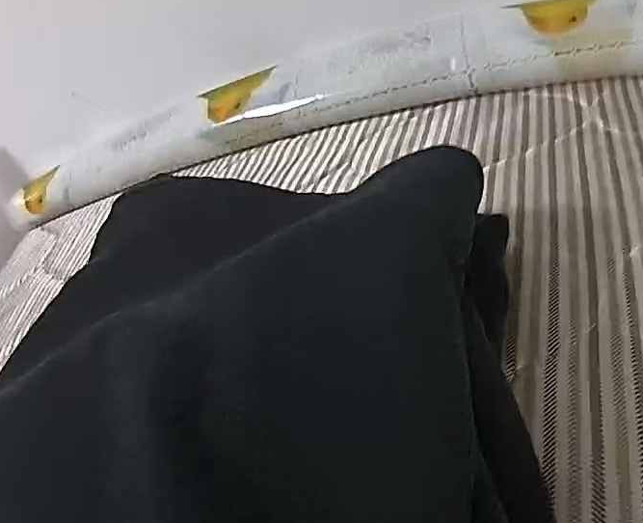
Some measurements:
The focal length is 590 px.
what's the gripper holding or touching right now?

Can't tell, no gripper fingers are visible in the shot.

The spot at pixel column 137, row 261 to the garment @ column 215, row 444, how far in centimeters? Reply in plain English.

Somewhere around 16.9 cm.

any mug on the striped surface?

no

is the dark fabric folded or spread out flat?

folded, a bit loosely

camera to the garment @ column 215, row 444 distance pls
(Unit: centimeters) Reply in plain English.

15.9 cm from the camera.

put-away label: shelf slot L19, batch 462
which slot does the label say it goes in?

slot L19

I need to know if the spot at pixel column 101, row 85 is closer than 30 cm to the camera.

no

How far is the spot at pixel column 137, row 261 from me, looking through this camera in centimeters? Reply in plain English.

The spot at pixel column 137, row 261 sits about 30.5 cm away.

